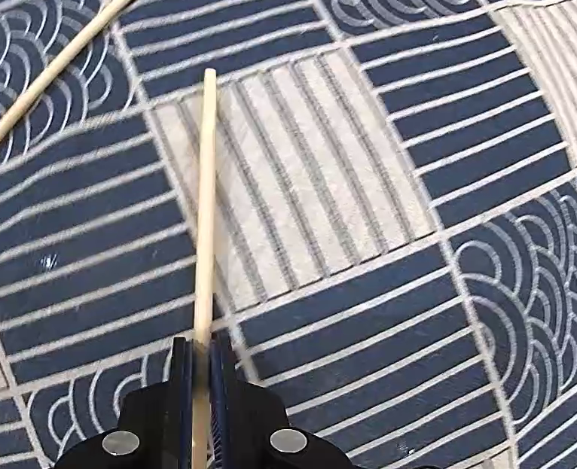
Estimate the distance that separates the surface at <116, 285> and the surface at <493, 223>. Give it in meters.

0.128

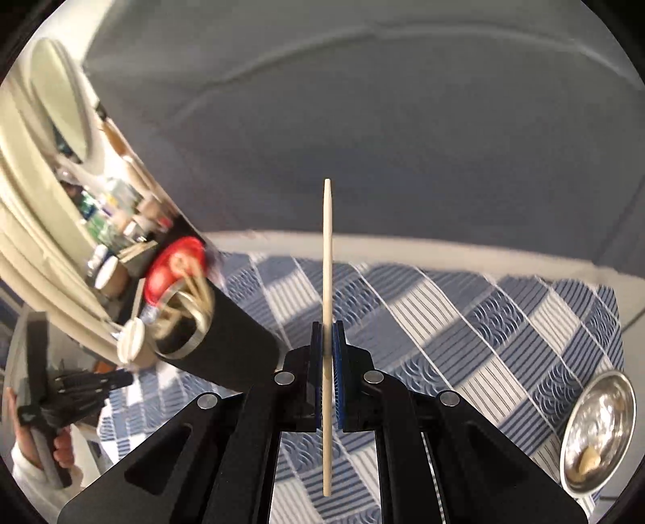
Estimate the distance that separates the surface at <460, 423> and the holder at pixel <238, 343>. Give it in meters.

0.239

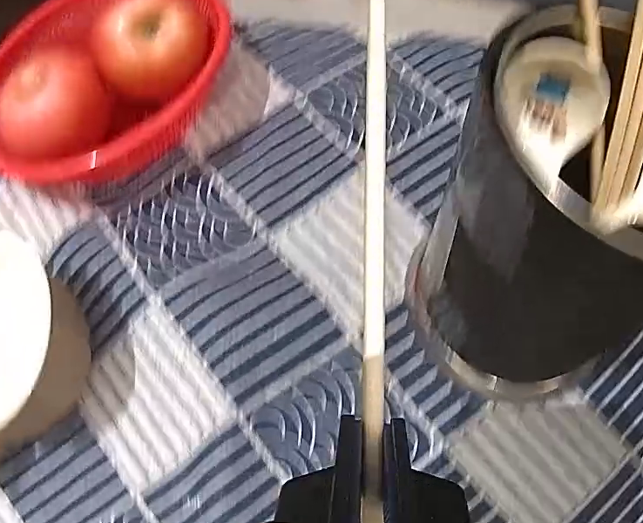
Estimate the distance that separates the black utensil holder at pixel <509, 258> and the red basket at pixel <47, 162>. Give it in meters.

0.265

